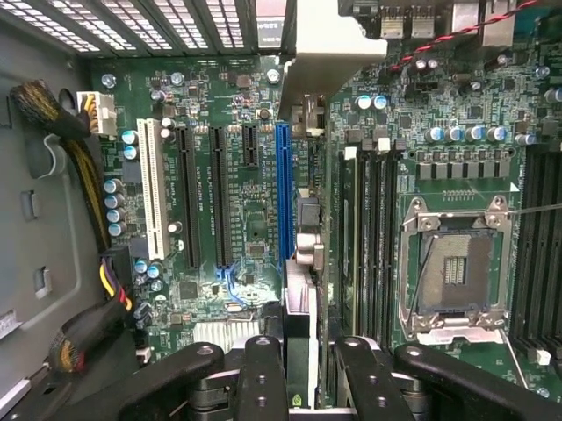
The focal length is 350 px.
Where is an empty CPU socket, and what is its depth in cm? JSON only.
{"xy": [457, 267], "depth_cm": 23.7}
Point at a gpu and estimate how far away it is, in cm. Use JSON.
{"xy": [299, 307], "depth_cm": 12.7}
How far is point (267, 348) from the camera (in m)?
0.107
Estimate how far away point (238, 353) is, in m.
0.112
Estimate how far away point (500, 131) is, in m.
0.215
